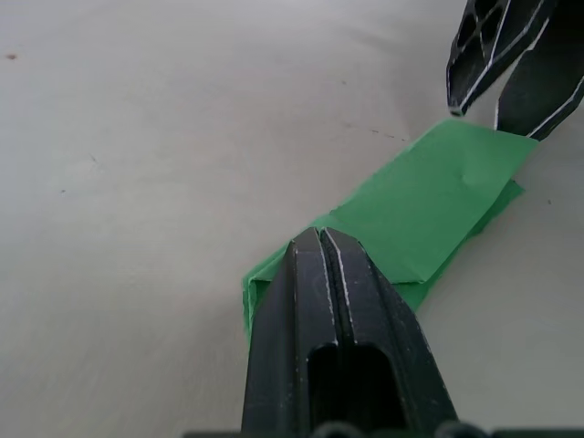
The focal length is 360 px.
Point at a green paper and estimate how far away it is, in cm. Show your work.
Pixel: (432, 198)
Edge pixels: (395, 159), (477, 232)
Size in pixels = sqrt((477 - 395)**2 + (232 - 159)**2) = 110 px
True size ~ 3.9 cm
Depth = focal length * true size / size in pixels = 360 * 3.9 / 110 = 12.8 cm
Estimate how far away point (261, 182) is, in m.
0.133
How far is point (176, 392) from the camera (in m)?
0.088
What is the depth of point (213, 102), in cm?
15.9
